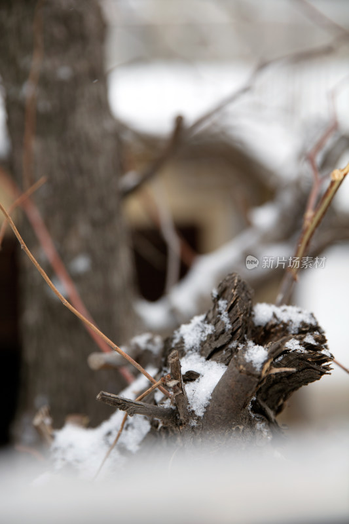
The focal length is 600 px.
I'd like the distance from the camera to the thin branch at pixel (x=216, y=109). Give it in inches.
Approximately 30.6 inches

